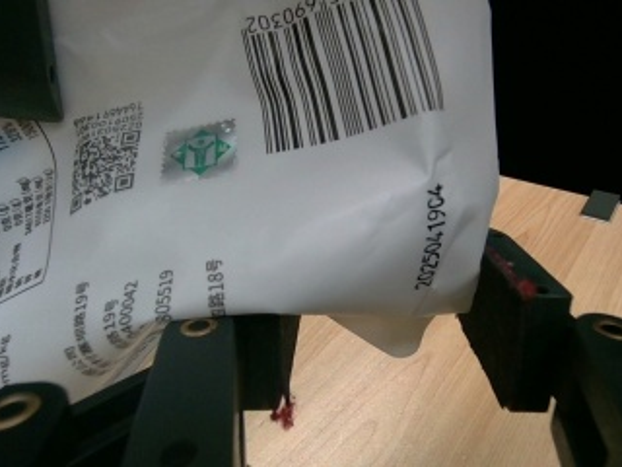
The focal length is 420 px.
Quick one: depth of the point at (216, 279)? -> 6.3 centimeters.
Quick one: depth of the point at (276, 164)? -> 6.3 centimeters.
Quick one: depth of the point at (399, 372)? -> 21.7 centimeters.
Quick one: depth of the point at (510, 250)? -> 8.1 centimeters.
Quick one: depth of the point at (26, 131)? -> 7.1 centimeters.
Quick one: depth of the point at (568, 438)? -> 6.5 centimeters.
